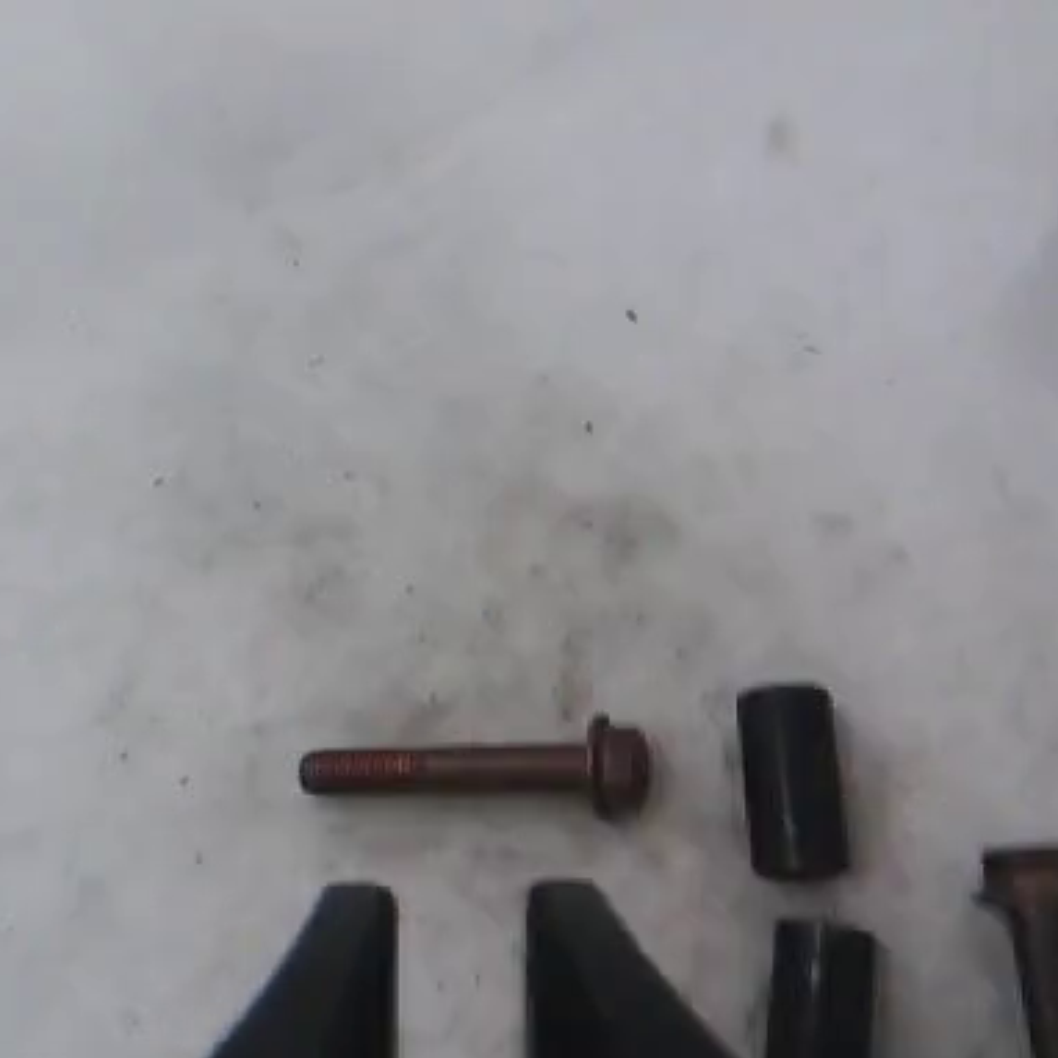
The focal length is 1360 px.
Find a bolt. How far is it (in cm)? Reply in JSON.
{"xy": [474, 768], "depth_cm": 29.7}
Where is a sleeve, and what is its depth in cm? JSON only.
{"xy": [790, 785], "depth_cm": 27.0}
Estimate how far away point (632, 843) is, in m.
0.291
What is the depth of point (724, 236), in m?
0.337
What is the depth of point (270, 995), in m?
0.093
